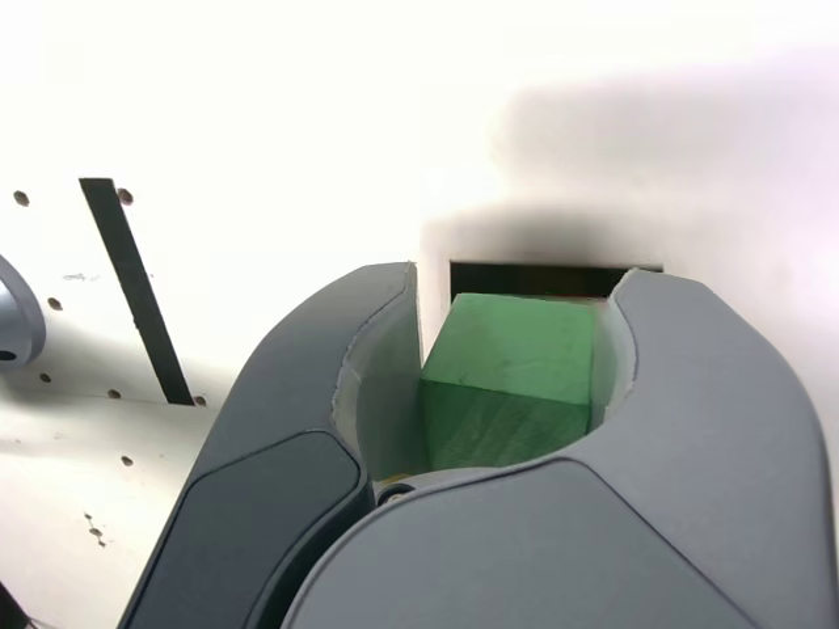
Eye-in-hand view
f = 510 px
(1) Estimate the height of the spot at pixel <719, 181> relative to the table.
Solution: 0.0 centimeters
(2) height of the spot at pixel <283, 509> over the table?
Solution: 18.5 centimeters
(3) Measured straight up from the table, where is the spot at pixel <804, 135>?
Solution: 0.0 centimeters
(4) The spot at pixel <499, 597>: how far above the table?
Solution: 19.5 centimeters
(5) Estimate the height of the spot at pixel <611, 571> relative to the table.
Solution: 19.1 centimeters
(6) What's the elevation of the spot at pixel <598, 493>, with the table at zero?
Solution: 18.2 centimeters
